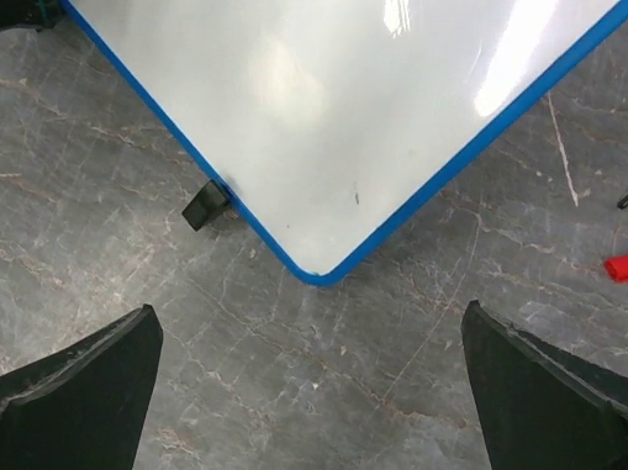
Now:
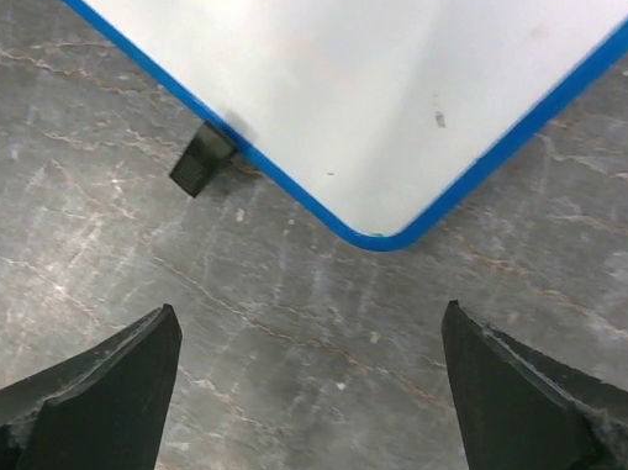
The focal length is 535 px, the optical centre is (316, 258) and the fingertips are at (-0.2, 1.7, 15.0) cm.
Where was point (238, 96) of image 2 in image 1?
[235, 166]
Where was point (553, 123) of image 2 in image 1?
[482, 205]
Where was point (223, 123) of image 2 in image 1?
[223, 182]
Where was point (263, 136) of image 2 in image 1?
[247, 194]
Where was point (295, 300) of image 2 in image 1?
[286, 318]
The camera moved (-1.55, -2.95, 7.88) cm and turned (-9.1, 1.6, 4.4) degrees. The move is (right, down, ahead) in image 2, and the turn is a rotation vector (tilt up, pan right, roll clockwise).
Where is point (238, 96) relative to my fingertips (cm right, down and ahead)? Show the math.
Match in image 1: (235, 166)
Lens distortion: too large to triangulate
Depth by eye ≈ 18.2 cm
Right of the camera = (x − centre x) × depth / focal length = (238 − 316) × 18.2 / 535 = -2.7 cm
Down from the camera = (y − centre y) × depth / focal length = (96 − 258) × 18.2 / 535 = -5.5 cm
From the fingertips = (right, down, depth) − fingertips = (-2.7, -5.5, 18.2) − (-0.2, 1.7, 15.0) = (-2.5, -7.2, 3.2) cm
Between the fingers? no
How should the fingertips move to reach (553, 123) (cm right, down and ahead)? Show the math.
Match in image 1: (482, 205)
Lens distortion: small
Corrected for the turn = (482, 205) rotated by (9.1, -1.6, -4.4) degrees = (463, 105)
Parallax in x = 463 − 553 = -90 px
Pixels from centre = 463 − 316 = 147 px
Depth = (focal length × move right − pixels from centre × move ahead) / parallax = (535 × (-1.55) − 147 × 7.88) / (-90) = (-829.25 − 1158.36) / (-90) = -1987.61 / (-90) = 22.1 cm
Right of the camera = (x − centre x) × depth / focal length = (553 − 316) × 22.1 / 535 = 9.8 cm
Down from the camera = (y − centre y) × depth / focal length = (123 − 258) × 22.1 / 535 = -5.6 cm
From the fingertips = (right, down, depth) − fingertips = (9.8, -5.6, 22.1) − (-0.2, 1.7, 15.0) = (10.0, -7.3, 7.1) cm
Between the fingers? no
